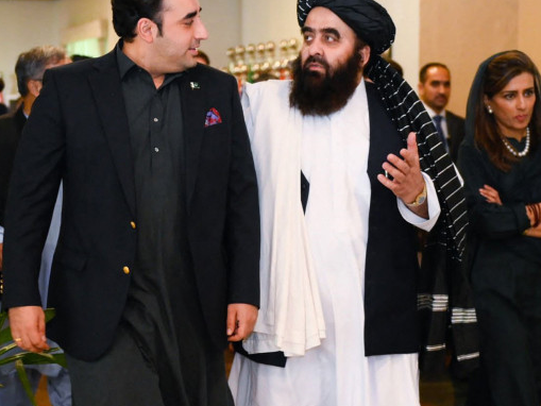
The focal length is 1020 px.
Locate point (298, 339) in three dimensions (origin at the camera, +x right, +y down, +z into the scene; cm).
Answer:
(9, 44, 329)

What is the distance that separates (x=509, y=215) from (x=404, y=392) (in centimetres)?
125

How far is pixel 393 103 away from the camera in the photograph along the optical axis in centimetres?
351

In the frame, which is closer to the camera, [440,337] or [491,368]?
[440,337]

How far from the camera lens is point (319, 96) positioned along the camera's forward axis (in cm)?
343

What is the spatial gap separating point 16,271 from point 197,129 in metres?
0.67

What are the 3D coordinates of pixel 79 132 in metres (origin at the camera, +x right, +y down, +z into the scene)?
(-0.56, -0.21, 2.97)

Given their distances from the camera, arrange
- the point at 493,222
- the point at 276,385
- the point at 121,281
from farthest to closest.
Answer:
the point at 493,222 > the point at 276,385 > the point at 121,281

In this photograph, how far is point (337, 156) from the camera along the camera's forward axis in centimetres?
345

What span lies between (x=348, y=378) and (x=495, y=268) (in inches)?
53.5

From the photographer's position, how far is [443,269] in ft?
11.8

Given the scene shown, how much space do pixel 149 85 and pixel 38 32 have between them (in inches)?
565

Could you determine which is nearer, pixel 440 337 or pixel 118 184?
pixel 118 184

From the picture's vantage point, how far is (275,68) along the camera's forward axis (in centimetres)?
943

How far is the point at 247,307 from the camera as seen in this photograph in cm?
307

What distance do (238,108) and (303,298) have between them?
0.65 m

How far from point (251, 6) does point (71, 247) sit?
7701mm

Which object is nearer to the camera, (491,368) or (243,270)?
(243,270)

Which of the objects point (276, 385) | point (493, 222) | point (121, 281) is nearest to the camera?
point (121, 281)

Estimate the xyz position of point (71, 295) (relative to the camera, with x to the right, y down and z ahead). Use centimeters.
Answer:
(-59, 27, 299)

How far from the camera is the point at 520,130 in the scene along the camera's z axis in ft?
15.2

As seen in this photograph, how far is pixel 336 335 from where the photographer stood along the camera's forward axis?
3.42m

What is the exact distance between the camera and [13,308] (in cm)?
291
